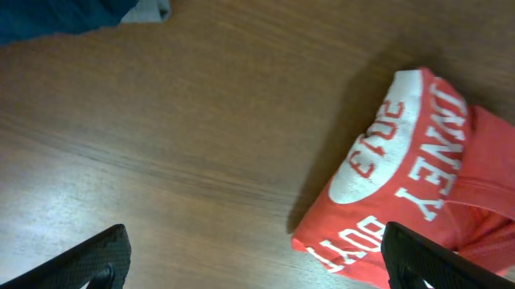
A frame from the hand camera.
Question: Horizontal and vertical move so the jaws point at the black garment at <33, 18>, in cm? No need to be exact. Digits only. Count left and up as positive.
Answer: 15, 7

Question: What's the left-right separation from the fingertips to the lettered red cloth at <424, 176>, in cm? No need to be exact. Digits only. Positive means left.
Answer: -14

Question: Measured only along the gripper's pointing direction, how far away from the fingertips is the black garment at <33, 18>, in cm? No need to be exact. Digits only.
Answer: 12

